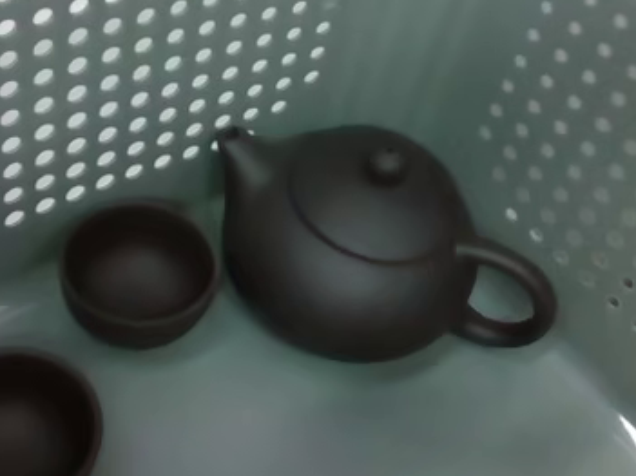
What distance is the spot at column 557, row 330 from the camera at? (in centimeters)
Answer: The spot at column 557, row 330 is at a depth of 37.0 cm.
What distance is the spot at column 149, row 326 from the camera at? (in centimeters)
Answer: The spot at column 149, row 326 is at a depth of 32.0 cm.
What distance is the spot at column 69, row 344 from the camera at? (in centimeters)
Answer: The spot at column 69, row 344 is at a depth of 33.3 cm.
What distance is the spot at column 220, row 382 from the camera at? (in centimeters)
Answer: The spot at column 220, row 382 is at a depth of 33.7 cm.
